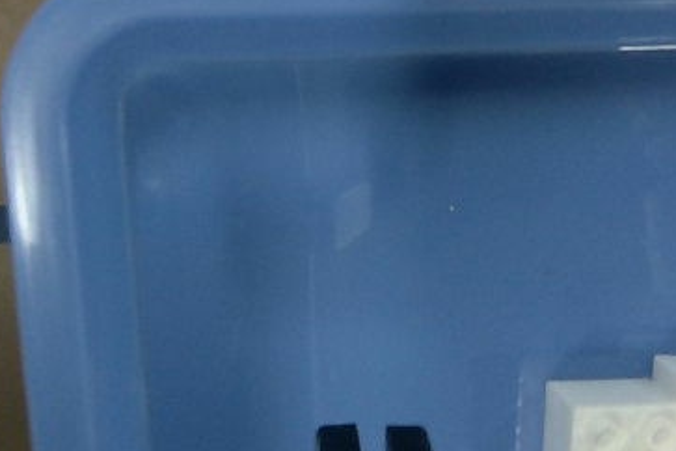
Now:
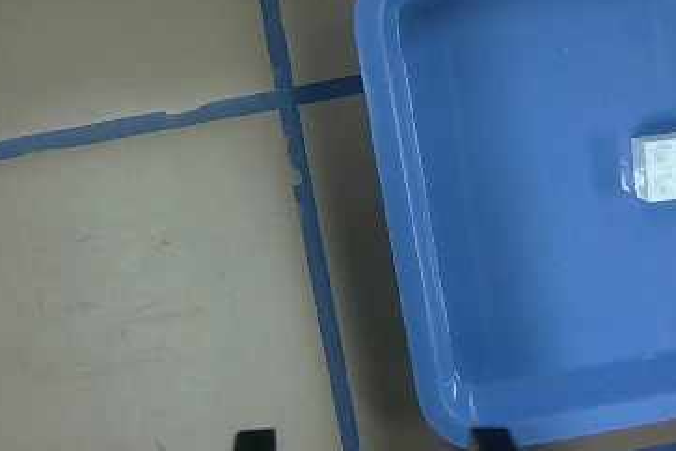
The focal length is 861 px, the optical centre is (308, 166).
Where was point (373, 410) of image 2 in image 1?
out of view
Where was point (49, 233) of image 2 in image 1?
out of view
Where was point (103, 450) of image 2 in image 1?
out of view
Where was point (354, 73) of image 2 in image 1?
hidden
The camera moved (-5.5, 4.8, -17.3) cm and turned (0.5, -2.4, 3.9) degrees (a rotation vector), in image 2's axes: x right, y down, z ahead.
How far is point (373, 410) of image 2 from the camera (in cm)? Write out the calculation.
Match in image 1: out of view, so can't triangulate
Depth by eye ≈ 48.4 cm
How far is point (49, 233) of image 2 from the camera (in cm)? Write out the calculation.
Match in image 1: out of view, so can't triangulate
Depth by eye ≈ 46.4 cm
